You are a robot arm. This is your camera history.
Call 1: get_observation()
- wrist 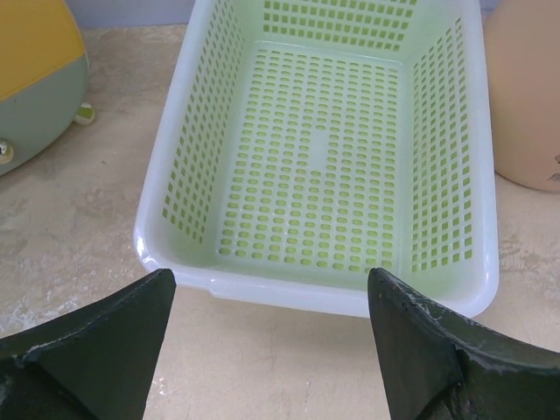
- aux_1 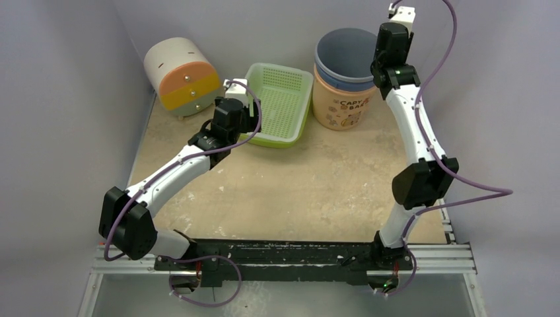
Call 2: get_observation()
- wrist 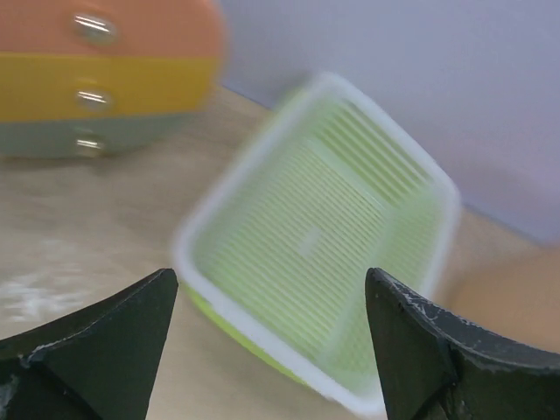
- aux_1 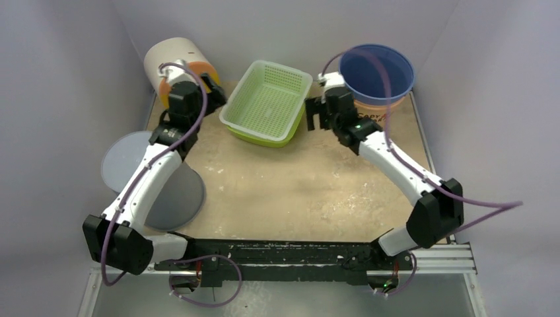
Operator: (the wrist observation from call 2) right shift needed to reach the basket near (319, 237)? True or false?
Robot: True
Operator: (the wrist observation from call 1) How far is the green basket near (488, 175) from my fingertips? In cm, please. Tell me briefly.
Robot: The gap from the gripper tips to the green basket near (488, 175) is around 22.9cm.
